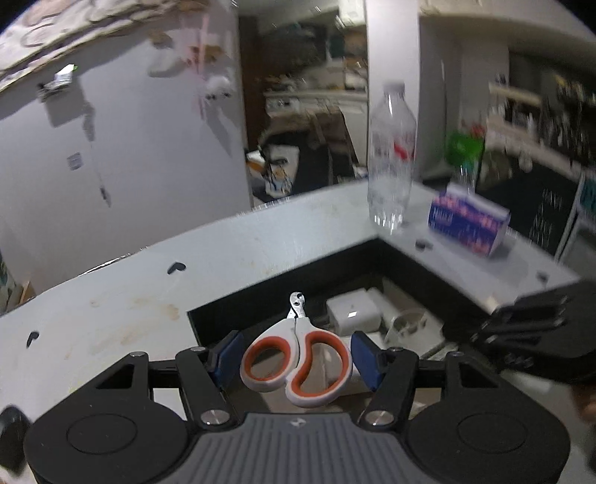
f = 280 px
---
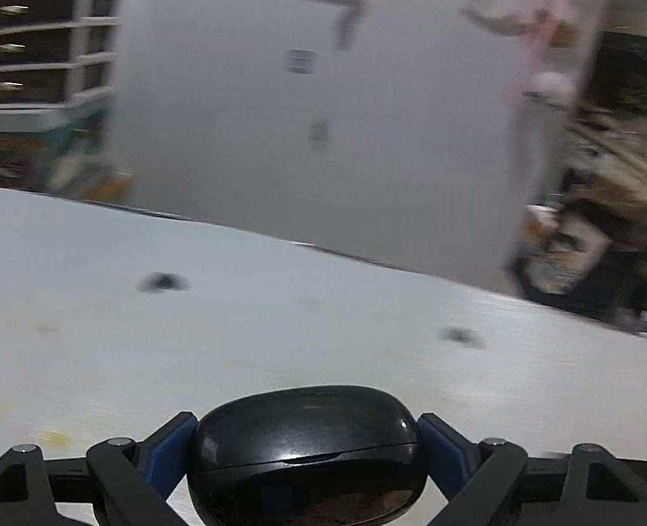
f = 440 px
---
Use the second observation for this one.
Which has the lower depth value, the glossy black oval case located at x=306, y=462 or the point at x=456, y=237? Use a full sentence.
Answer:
Between the glossy black oval case located at x=306, y=462 and the point at x=456, y=237, the one more in the foreground is the glossy black oval case located at x=306, y=462.
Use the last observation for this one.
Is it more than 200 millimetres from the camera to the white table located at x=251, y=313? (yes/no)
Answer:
Yes
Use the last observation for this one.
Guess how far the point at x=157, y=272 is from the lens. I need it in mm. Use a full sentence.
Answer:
The camera is separated from the point at x=157, y=272 by 347 millimetres.
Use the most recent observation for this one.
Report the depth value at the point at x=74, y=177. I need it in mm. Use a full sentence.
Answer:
The point at x=74, y=177 lies at roughly 882 millimetres from the camera.
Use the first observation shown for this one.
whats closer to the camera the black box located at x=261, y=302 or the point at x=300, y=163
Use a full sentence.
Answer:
Out of the black box located at x=261, y=302 and the point at x=300, y=163, closest to the camera is the black box located at x=261, y=302.
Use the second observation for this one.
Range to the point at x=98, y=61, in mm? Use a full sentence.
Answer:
Looking through the camera, the point at x=98, y=61 is about 840 millimetres away.
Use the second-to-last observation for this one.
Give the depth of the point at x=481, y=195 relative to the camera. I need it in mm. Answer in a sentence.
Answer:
The camera's distance to the point at x=481, y=195 comes out to 1266 millimetres.
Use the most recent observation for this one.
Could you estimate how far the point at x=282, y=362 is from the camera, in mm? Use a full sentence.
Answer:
The point at x=282, y=362 lies at roughly 292 millimetres from the camera.
